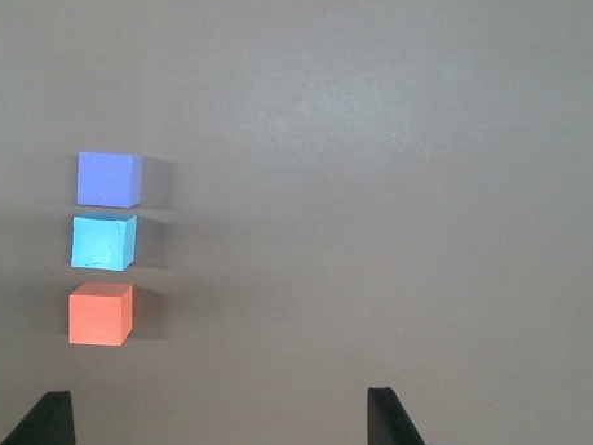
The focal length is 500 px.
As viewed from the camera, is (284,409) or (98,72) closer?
(98,72)

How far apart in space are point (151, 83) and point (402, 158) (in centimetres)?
32.3

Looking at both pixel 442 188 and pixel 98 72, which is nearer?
pixel 98 72

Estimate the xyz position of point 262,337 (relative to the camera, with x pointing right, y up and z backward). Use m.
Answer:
(-0.045, -0.150, -0.655)

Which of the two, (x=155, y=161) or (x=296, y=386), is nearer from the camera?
(x=155, y=161)

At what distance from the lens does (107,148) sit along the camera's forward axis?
601 mm

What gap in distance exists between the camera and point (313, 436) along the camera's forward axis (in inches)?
26.82

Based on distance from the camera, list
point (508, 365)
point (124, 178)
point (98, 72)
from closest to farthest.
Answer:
point (124, 178) → point (98, 72) → point (508, 365)

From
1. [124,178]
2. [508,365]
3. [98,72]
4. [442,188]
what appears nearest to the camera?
[124,178]

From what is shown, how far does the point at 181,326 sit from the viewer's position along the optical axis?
643 millimetres

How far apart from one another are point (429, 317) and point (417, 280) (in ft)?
0.175

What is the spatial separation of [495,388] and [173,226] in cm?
47.9

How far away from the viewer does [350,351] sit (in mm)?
668

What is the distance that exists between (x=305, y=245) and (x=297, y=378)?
18.0 cm

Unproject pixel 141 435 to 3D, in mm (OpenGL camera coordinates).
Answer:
(-210, -288, -660)

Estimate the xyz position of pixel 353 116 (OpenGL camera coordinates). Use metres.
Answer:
(0.069, 0.131, -0.623)

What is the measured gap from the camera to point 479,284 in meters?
0.669

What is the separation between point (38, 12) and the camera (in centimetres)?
57.0

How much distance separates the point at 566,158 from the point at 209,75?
18.02 inches

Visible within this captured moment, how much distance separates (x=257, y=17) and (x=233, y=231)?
10.36 inches

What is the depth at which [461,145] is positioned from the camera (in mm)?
640

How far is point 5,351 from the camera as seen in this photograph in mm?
626

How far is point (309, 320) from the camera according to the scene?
0.657 m
